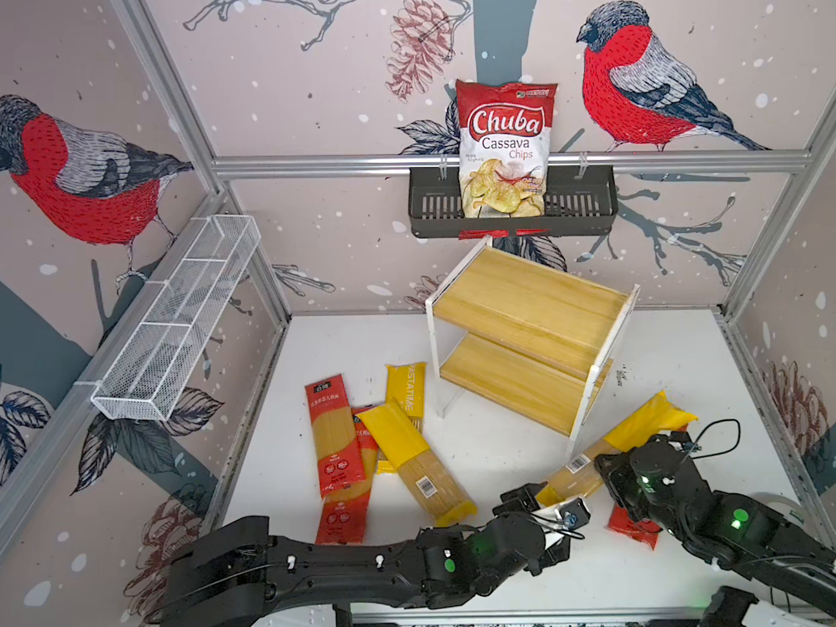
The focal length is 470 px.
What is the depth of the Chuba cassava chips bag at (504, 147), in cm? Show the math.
Actual size ≈ 17.1 cm
Edge pixels: (459, 147), (550, 147)
Size in the image = 550 - 459 = 91 px
Depth = focal length × actual size / size in the image = 470 × 17.1 / 91 = 88.3 cm
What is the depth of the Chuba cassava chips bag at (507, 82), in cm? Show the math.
Actual size ≈ 18.3 cm
Edge pixels: (457, 78), (557, 86)
Size in the image = √((557 - 457)² + (86 - 78)²) = 100 px
Depth = focal length × actual size / size in the image = 470 × 18.3 / 100 = 86.0 cm
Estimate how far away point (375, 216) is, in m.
1.069
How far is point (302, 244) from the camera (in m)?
1.124
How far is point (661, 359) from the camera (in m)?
1.145
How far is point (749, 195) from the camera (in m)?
1.028
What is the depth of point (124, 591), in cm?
73.4
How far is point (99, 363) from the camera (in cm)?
66.4
